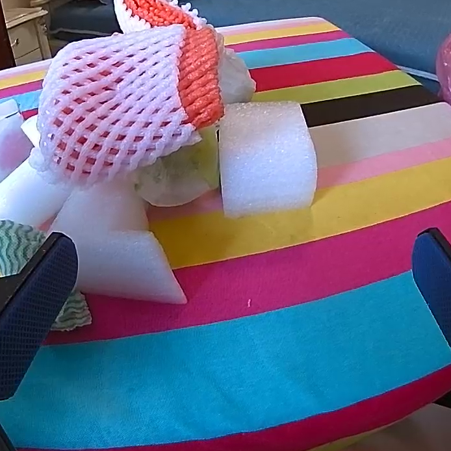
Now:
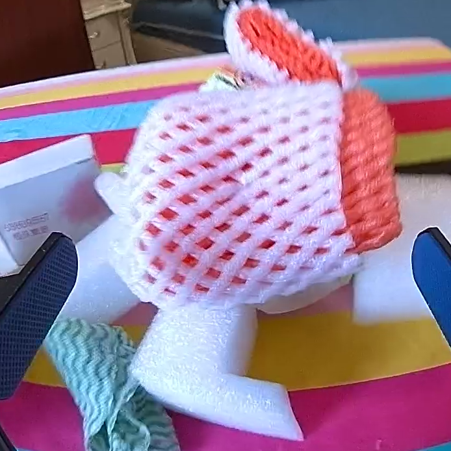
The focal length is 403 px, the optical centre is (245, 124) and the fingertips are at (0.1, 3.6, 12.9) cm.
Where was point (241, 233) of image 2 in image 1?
[114, 120]
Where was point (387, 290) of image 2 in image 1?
[249, 188]
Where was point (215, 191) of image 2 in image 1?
[98, 95]
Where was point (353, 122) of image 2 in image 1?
[191, 46]
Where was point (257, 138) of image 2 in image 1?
[125, 61]
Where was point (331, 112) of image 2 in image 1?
[175, 40]
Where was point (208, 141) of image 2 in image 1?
[93, 65]
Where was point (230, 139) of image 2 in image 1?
[108, 63]
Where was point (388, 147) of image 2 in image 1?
[211, 56]
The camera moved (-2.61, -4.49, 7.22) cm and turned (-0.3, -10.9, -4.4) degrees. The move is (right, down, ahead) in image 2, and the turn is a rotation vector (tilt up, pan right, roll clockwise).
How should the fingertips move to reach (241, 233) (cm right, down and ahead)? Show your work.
Same point in image 1: (114, 120)
Lens distortion: small
Without the rotation = (114, 120) rotated by (0.3, 10.9, 4.4) degrees = (195, 111)
Shift in y = 111 - 233 = -122 px
Pixels from centre = 111 - 124 = -13 px
Depth = (focal length · move down - pixels from centre · move ahead) / shift = (403 · (-4.49) - (-13) · 7.22) / (-122) = (-1809.47 - (-93.86)) / (-122) = -1715.61 / (-122) = 14.1 cm
Right of the camera = (x - centre x) · depth / focal length = (241 - 245) · 14.1 / 403 = -0.1 cm
Down from the camera = (y - centre y) · depth / focal length = (233 - 124) · 14.1 / 403 = 3.8 cm
From the fingertips = (right, down, depth) - fingertips = (-0.1, 3.8, 14.1) - (0.1, 3.6, 12.9) = (-0.2, 0.2, 1.2) cm
Between the fingers? maybe
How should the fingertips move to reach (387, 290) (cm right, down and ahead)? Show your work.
Same point in image 1: (249, 188)
Lens distortion: too large to triangulate
Estimated depth ≈ 18.1 cm
Right of the camera ≈ 7.1 cm
Down from the camera ≈ 8.3 cm
From the fingertips = (right, down, depth) - fingertips = (7.1, 8.3, 18.1) - (0.1, 3.6, 12.9) = (7.0, 4.7, 5.2) cm
Between the fingers? no
